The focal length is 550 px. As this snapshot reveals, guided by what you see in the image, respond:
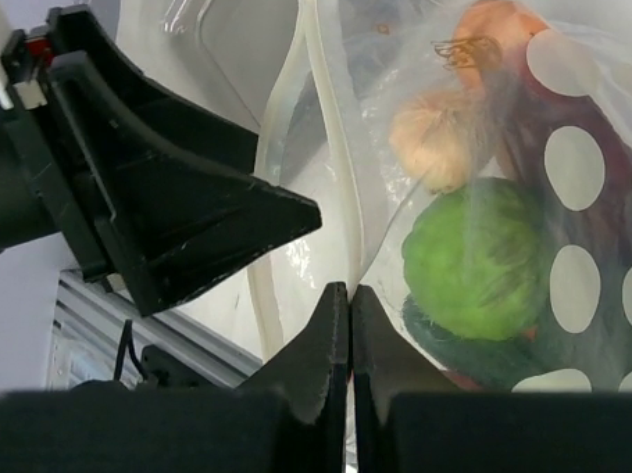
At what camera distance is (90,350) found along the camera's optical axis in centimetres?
71.5

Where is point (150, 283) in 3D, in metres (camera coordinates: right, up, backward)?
(-0.062, -0.018, -0.210)

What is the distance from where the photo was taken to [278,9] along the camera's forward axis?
0.493m

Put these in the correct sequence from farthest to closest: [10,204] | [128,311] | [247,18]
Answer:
[128,311] > [247,18] > [10,204]

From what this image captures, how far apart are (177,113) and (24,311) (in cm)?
58.1

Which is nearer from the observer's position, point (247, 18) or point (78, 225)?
point (78, 225)

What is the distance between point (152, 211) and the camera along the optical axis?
0.204 m

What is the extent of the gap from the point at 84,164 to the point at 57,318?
0.647 meters

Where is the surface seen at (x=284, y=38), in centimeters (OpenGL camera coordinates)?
(-2.8, 18.0, -49.1)

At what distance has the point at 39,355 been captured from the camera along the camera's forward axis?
2.535ft

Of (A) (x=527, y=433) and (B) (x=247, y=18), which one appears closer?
(A) (x=527, y=433)

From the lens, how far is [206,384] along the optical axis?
1.852 ft

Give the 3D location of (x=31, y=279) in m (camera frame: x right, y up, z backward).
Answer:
(-0.370, -0.056, -0.734)

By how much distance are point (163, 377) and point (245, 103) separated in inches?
12.18

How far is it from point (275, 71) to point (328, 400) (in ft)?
1.511

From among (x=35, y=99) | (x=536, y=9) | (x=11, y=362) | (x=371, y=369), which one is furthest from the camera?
(x=11, y=362)

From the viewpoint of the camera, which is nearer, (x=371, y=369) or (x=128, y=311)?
(x=371, y=369)

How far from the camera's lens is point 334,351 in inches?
3.82

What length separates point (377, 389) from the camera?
0.255 feet

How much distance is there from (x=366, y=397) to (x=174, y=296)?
6.32 inches

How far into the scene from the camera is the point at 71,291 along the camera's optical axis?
743mm

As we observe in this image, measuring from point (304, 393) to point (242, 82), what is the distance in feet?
1.586

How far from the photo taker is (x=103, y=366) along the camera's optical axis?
0.699 m
